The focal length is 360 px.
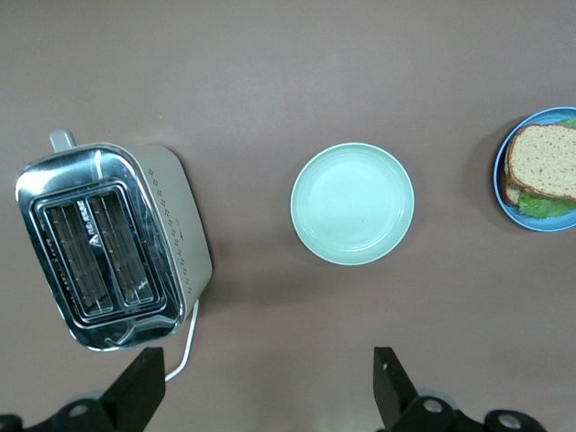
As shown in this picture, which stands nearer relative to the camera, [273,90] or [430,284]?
[273,90]

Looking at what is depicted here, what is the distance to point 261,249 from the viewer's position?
2.000ft

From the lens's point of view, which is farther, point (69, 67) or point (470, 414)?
point (470, 414)

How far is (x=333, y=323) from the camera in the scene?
0.635 metres

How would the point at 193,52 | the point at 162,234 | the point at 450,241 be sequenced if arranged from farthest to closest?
the point at 450,241
the point at 193,52
the point at 162,234

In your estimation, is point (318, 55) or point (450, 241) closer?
point (318, 55)

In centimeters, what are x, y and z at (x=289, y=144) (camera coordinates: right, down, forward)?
(0.2, -11.6, 57.6)

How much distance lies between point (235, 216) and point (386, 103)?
306 mm

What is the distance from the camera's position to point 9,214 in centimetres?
60.0

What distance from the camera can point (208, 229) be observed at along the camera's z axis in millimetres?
603

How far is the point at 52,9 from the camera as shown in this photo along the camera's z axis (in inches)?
21.25

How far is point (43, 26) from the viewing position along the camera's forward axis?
544 millimetres

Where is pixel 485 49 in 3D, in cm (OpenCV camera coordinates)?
(30.9, -26.0, 54.9)

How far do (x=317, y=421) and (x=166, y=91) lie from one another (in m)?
0.651

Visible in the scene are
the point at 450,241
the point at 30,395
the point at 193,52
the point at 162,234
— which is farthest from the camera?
the point at 30,395

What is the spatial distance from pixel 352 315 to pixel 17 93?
660mm

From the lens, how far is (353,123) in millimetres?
570

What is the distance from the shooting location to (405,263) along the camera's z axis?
0.614m

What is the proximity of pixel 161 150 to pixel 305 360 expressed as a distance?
1.449 ft

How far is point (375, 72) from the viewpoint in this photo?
21.86 inches

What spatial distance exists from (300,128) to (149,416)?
1.623 ft

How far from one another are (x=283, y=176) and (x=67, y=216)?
31.0 centimetres

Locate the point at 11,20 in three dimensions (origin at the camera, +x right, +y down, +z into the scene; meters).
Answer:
(-0.417, -0.295, 0.543)
